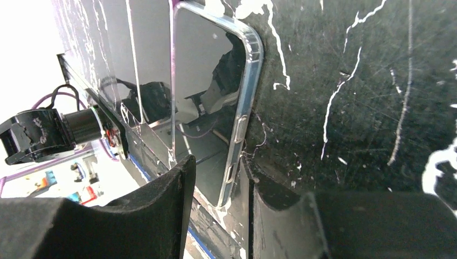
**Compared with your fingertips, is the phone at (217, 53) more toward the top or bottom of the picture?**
top

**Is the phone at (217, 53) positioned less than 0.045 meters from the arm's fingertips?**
nope

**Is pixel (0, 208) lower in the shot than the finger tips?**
yep

